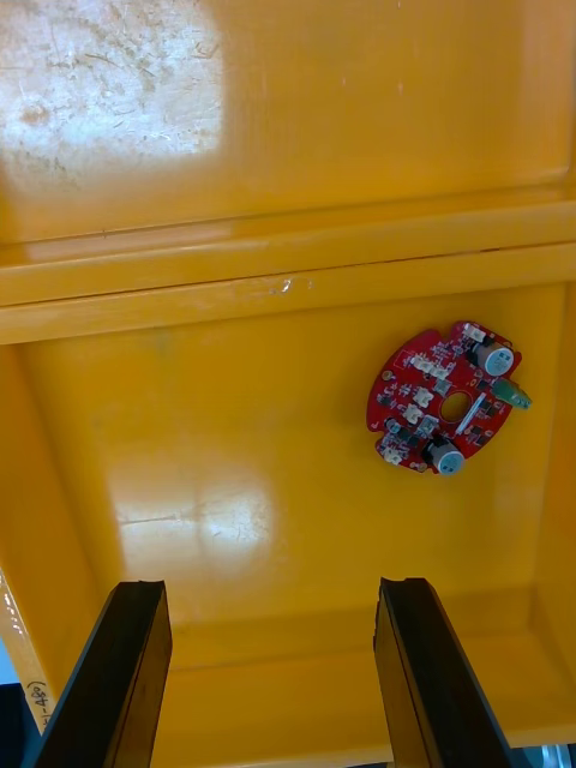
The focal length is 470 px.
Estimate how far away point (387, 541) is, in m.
0.309
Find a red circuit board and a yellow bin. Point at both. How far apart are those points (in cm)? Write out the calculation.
Red circuit board: pixel (449, 366), depth ≈ 25.3 cm
Yellow bin: pixel (203, 270), depth ≈ 18.2 cm
Difference in the image plane ≈ 12.6 cm
Depth difference = 25.3 - 18.2 = 7.1 cm
Distance = √(difference in the image plane² + depth difference²) = √(12.6² + 7.1²) = 14.5 cm
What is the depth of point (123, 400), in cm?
26.6
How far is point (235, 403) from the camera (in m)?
0.269
